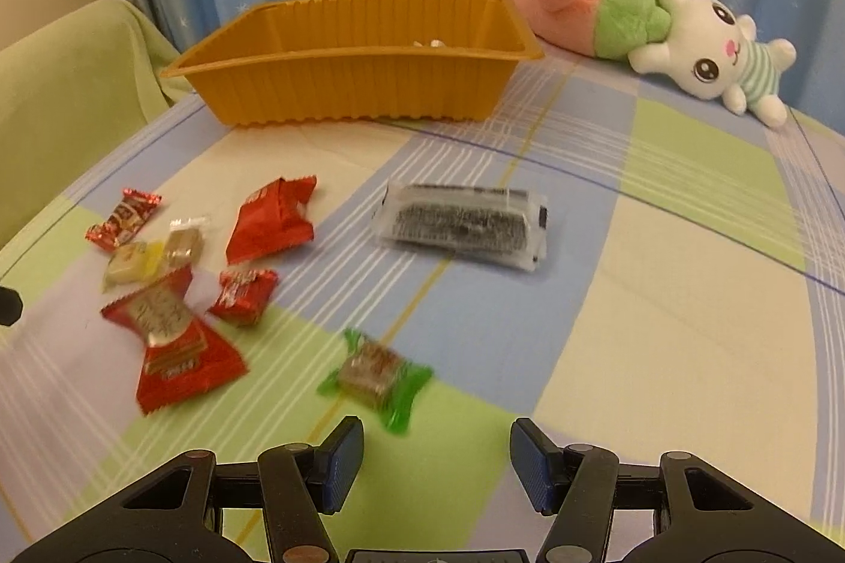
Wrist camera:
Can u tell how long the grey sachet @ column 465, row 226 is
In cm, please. 8.8
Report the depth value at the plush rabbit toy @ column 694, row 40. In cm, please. 33.4
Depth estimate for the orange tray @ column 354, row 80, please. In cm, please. 27.3
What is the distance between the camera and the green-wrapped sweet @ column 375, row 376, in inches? 6.8
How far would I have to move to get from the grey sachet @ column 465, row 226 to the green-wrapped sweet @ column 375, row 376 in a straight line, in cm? 9.0
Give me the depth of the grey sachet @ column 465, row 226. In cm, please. 21.8
